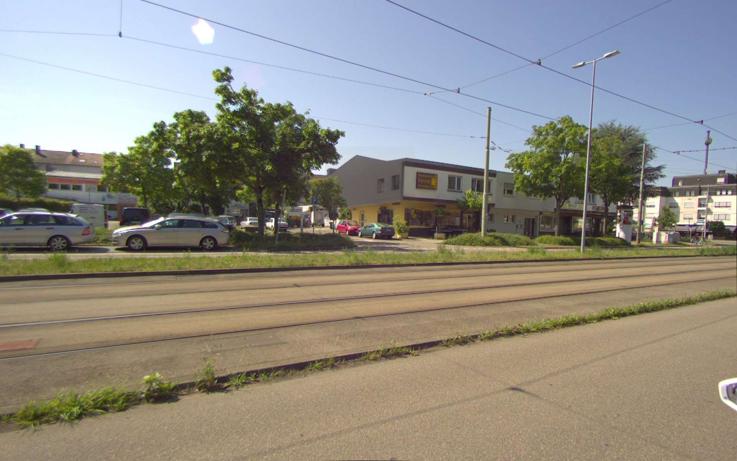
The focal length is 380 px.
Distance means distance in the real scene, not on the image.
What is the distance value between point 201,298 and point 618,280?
36.5 feet

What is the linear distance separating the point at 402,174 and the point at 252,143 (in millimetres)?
14491

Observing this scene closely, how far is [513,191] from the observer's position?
41671 millimetres

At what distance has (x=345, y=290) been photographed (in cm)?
806

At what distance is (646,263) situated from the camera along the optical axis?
1634 centimetres

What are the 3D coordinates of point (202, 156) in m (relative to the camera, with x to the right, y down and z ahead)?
(-8.03, -3.48, 17.95)

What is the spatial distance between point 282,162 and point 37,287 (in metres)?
16.3

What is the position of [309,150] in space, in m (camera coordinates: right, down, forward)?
(-3.61, -4.63, 22.07)

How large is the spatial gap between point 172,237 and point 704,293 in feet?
60.7

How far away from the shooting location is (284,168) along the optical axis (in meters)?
23.8

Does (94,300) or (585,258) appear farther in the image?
(585,258)

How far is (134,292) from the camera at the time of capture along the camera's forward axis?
7.21 m

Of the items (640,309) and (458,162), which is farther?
(458,162)

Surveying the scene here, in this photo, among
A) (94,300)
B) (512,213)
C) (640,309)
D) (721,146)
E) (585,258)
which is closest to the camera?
(94,300)

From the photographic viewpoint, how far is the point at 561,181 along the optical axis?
36.1 meters

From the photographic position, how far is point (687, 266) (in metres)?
16.0

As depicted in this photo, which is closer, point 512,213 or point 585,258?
point 585,258

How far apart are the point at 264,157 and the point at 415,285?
16655 millimetres

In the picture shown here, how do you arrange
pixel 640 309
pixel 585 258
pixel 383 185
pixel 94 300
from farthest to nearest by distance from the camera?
pixel 383 185
pixel 585 258
pixel 640 309
pixel 94 300

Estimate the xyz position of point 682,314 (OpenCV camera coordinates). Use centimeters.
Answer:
(592, 148, 719)

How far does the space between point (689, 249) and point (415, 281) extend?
25.3m

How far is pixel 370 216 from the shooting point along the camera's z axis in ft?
140

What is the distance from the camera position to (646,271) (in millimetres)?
13643
